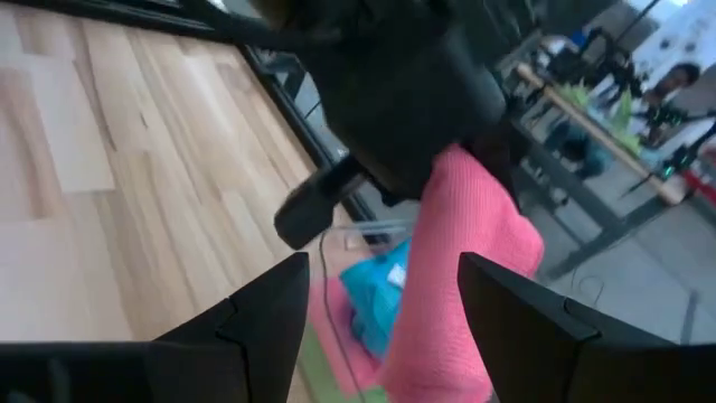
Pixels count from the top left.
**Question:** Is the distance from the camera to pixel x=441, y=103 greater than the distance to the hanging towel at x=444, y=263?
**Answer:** No

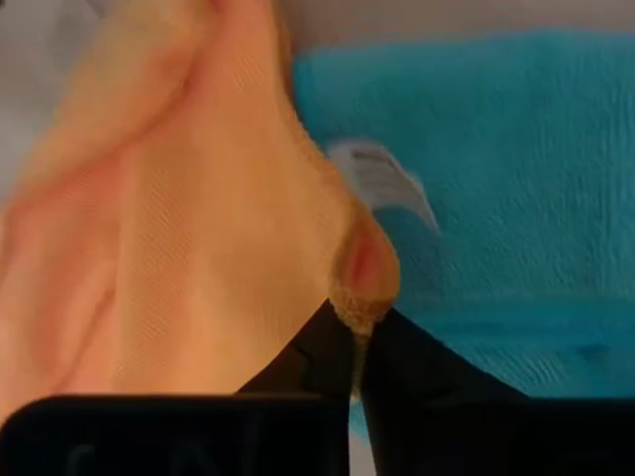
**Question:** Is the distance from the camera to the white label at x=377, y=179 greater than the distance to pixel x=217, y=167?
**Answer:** No

